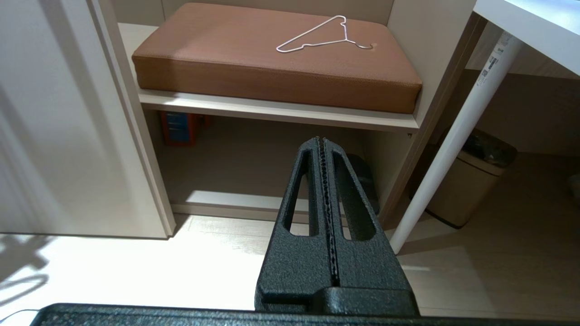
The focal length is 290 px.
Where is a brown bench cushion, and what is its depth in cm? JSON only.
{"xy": [208, 55], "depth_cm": 67.1}
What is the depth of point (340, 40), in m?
0.80
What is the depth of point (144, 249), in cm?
84.5
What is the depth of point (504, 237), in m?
0.97
